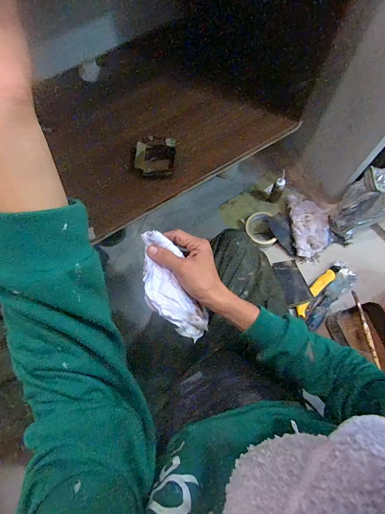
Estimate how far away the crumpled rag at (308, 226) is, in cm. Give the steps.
Edges: (297, 193), (309, 259)
Real span ~ 18.1 cm
Span in pixels = sqrt((309 - 297)**2 + (259 - 193)**2) = 67 px
Focal length ~ 290 px
Depth = focal length * real span / span in pixels = 290 * 18.1 / 67 = 78.3 cm
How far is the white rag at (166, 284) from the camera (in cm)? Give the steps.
Edges: (148, 231), (194, 343)
Real span ~ 18.3 cm
Span in pixels = sqrt((194 - 148)**2 + (343 - 231)**2) = 121 px
Depth = focal length * real span / span in pixels = 290 * 18.3 / 121 = 43.9 cm
